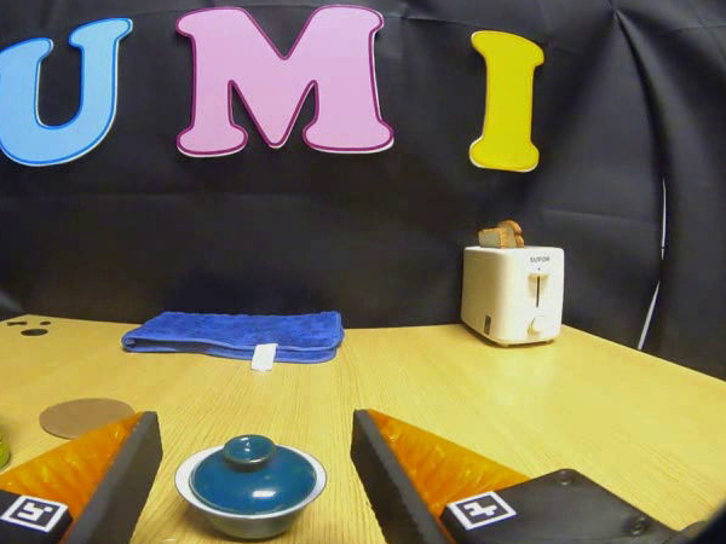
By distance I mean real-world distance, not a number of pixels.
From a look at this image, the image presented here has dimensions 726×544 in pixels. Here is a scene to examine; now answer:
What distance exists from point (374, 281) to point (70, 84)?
2.452 feet

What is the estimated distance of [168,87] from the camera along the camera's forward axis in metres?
0.55

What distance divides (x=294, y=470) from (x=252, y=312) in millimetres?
592

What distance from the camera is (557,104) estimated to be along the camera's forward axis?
68.5 cm

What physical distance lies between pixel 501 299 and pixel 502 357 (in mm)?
109

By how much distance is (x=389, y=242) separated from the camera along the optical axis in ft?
2.45

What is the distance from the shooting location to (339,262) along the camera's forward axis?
741 millimetres

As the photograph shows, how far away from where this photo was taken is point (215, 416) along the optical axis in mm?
363

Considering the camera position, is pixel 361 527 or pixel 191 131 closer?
pixel 361 527

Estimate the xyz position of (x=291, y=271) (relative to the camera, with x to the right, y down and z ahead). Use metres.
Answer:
(-0.136, -0.001, 0.727)

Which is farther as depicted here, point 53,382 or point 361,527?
point 53,382

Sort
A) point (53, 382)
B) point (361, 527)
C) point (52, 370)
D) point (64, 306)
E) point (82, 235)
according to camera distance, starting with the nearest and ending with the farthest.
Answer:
point (361, 527), point (53, 382), point (52, 370), point (82, 235), point (64, 306)

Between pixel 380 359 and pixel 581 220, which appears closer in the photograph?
pixel 380 359

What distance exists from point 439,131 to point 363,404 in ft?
1.83

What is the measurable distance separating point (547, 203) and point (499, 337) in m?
0.35

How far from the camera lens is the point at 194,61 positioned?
0.55 metres

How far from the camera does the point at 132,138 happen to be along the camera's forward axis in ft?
1.86

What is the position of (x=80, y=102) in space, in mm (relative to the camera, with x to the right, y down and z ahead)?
(-499, -363, 506)

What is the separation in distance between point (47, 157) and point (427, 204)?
0.75 m

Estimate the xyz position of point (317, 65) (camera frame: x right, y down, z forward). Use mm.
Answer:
(-58, -414, 598)

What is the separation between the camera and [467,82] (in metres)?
0.66

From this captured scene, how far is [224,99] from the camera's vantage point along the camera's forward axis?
584 millimetres

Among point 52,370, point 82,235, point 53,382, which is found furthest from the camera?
point 82,235
